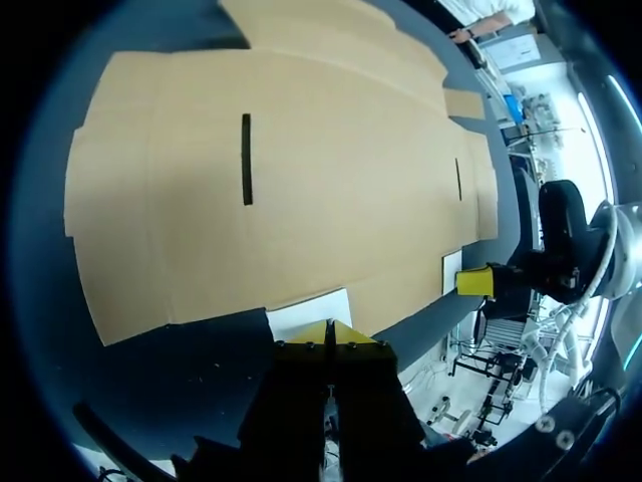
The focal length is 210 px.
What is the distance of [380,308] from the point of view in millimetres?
127

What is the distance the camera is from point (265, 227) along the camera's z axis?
9.2 cm

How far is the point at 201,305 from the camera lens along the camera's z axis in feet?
0.25

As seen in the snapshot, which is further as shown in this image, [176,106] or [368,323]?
[368,323]

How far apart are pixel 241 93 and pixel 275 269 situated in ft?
0.31

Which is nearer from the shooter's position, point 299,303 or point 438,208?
point 299,303

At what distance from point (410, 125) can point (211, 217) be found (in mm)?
165

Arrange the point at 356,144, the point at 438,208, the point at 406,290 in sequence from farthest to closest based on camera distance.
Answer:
the point at 438,208
the point at 406,290
the point at 356,144

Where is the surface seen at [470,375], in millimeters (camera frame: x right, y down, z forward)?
(1915, 1731, 2018)

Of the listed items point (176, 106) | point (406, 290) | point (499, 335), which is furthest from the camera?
point (499, 335)

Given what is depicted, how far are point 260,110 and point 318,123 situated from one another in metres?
0.03

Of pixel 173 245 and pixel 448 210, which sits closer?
pixel 173 245

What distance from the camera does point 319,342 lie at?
0.08 m

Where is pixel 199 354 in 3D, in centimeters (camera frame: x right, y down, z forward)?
(-6.1, 5.0, 7.5)

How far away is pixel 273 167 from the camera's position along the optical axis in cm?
9.4

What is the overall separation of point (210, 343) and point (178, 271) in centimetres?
3.6

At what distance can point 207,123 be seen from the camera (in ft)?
0.25

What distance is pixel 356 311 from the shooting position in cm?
11.7

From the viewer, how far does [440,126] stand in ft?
0.58

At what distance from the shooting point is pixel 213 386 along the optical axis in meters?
0.08

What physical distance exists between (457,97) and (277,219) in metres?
0.24

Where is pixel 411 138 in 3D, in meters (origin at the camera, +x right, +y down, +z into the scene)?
(0.067, -0.091, 0.147)
